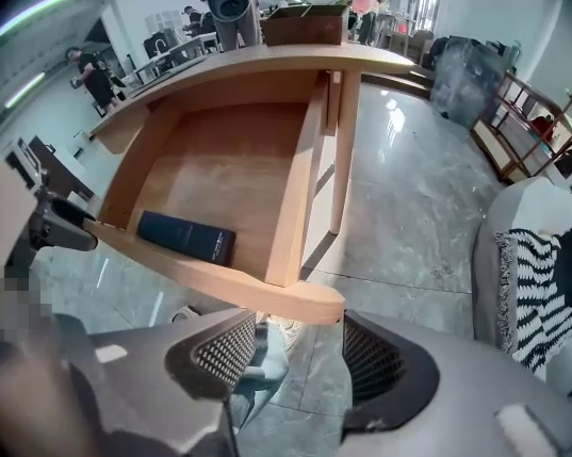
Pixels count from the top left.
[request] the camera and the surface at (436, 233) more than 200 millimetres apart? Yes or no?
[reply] Yes.
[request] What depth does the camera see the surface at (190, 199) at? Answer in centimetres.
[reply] Looks like 21.5 centimetres.
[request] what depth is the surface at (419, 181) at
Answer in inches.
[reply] Close to 22.0 inches.
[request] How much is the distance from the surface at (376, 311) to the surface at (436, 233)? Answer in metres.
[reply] Roughly 0.372 metres in a straight line.
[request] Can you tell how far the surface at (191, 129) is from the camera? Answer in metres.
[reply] About 0.271 metres.
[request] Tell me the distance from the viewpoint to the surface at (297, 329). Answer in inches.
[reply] Close to 14.5 inches.
